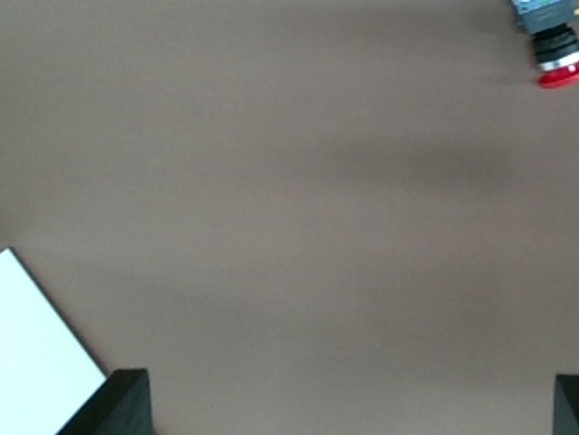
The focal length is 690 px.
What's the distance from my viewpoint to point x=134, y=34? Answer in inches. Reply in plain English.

From the viewpoint of this photo, point x=134, y=34 is 20 inches away.

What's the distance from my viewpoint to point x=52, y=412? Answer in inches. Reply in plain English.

From the viewpoint of this photo, point x=52, y=412 is 22 inches away.

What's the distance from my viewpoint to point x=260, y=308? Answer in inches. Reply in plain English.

From the viewpoint of this photo, point x=260, y=308 is 22 inches away.

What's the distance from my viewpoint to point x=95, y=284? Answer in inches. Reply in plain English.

From the viewpoint of this photo, point x=95, y=284 is 23 inches away.

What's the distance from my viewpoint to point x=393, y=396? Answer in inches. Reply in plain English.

From the viewpoint of this photo, point x=393, y=396 is 23 inches away.

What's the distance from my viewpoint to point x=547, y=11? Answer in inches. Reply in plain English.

From the viewpoint of this photo, point x=547, y=11 is 16 inches away.

